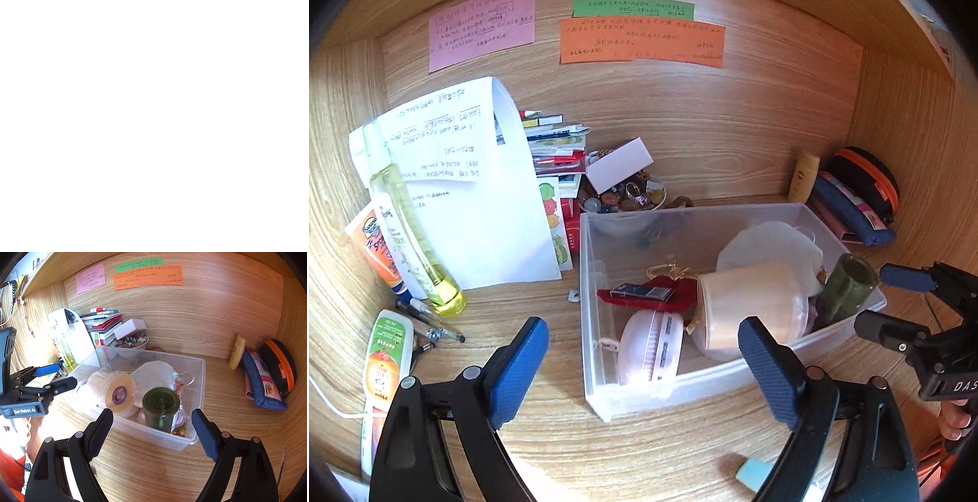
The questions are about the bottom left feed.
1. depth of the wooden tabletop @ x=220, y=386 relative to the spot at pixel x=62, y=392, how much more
5.1 in
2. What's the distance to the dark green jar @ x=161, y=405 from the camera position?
4.7 in
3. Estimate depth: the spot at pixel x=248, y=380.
9.0 in
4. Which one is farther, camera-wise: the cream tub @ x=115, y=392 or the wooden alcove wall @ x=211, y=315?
the wooden alcove wall
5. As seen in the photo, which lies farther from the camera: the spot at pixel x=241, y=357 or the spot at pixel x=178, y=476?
the spot at pixel x=241, y=357
